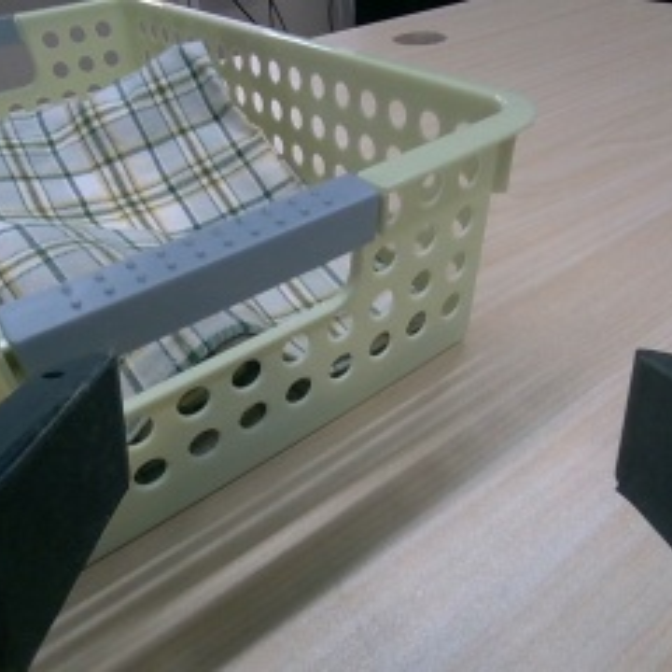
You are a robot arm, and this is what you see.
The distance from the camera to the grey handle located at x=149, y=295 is 0.107m.
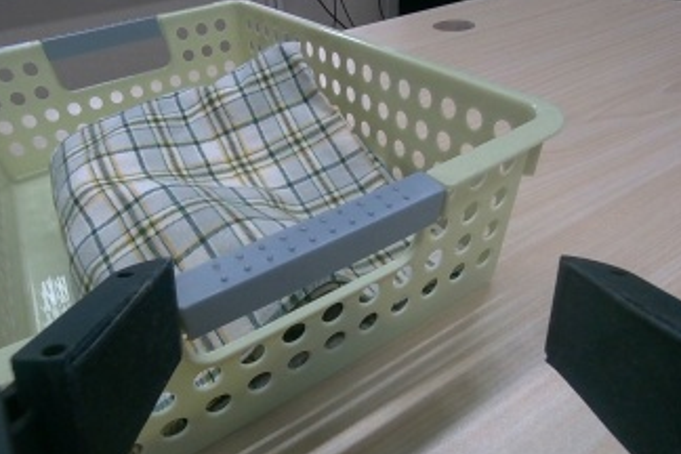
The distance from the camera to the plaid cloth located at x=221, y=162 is 0.240m.
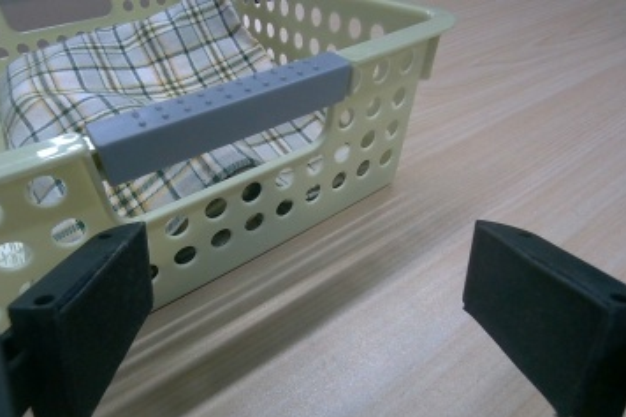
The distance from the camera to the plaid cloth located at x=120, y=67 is 0.222m.
